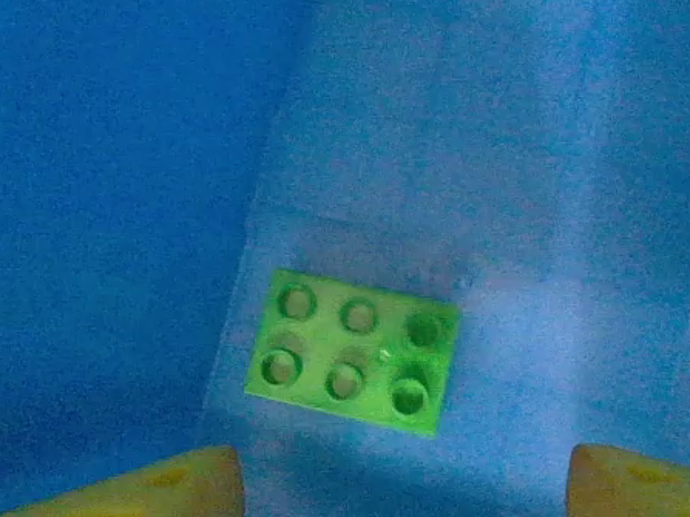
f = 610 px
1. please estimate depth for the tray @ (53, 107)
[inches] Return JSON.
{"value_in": 3.4}
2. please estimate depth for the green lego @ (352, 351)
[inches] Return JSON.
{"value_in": 5.8}
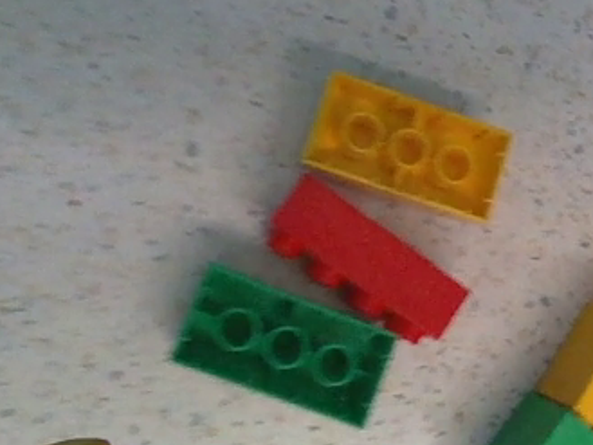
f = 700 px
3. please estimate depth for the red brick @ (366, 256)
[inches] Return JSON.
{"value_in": 8.4}
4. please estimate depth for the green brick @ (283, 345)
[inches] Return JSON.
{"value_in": 8.8}
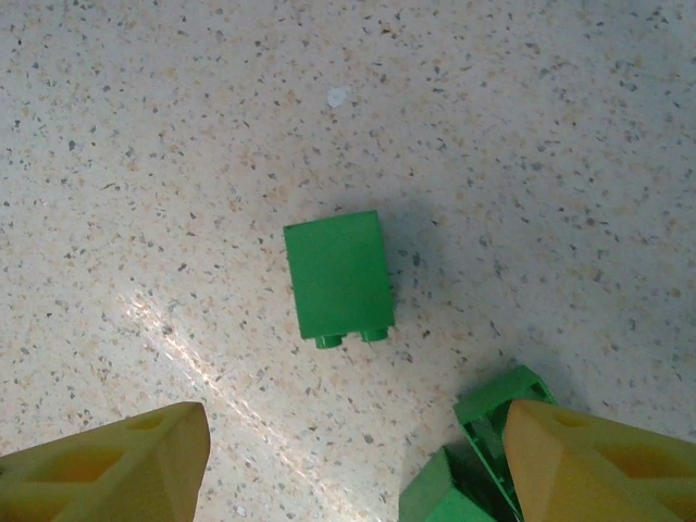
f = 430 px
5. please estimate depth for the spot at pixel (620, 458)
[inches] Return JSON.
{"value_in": 2.8}
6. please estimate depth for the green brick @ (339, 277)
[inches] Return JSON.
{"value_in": 5.5}
